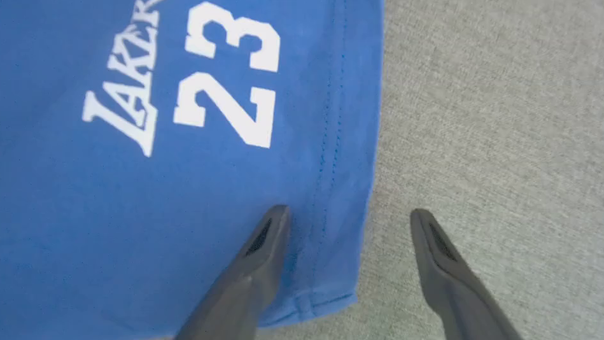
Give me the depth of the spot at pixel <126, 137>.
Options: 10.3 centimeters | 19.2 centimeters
10.3 centimeters
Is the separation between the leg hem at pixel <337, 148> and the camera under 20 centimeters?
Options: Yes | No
Yes
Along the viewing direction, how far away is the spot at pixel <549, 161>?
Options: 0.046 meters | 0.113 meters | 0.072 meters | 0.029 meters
0.113 meters
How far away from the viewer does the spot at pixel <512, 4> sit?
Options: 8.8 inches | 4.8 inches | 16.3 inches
4.8 inches
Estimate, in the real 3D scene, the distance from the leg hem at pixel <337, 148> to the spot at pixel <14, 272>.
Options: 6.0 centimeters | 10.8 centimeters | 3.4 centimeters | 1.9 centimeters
10.8 centimeters
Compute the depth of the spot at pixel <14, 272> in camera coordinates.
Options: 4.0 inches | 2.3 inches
4.0 inches
